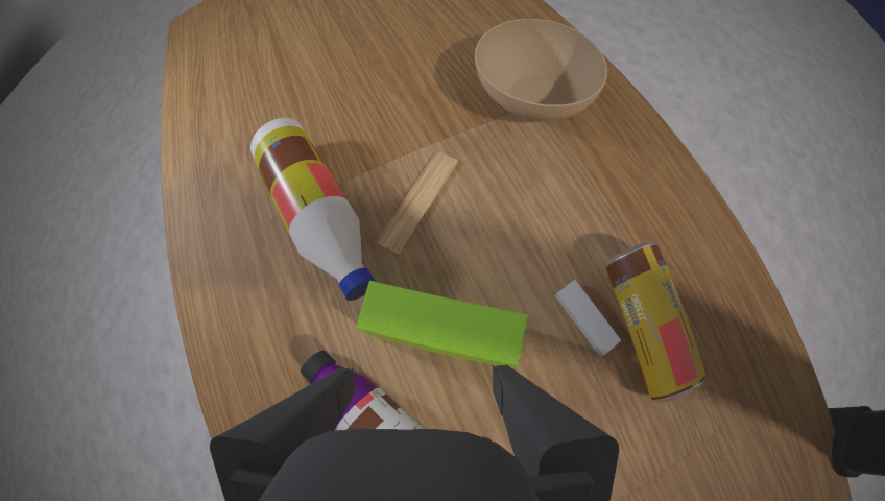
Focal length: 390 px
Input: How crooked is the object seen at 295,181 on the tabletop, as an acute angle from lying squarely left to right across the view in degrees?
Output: approximately 56 deg
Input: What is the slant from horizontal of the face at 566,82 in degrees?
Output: approximately 37 deg
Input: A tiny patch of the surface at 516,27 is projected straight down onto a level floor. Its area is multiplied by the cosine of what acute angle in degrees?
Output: approximately 82 deg
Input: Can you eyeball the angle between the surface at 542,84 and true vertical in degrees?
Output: approximately 90 deg
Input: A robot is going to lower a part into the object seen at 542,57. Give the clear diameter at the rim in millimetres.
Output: approximately 139mm
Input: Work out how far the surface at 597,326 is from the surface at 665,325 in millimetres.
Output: approximately 63mm
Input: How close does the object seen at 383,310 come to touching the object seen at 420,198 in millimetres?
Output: approximately 41mm
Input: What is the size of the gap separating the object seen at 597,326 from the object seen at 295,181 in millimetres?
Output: approximately 159mm
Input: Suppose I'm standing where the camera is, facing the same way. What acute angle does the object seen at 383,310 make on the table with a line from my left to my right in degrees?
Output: approximately 14 deg
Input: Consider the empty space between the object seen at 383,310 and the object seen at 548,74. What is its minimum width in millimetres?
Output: approximately 195mm
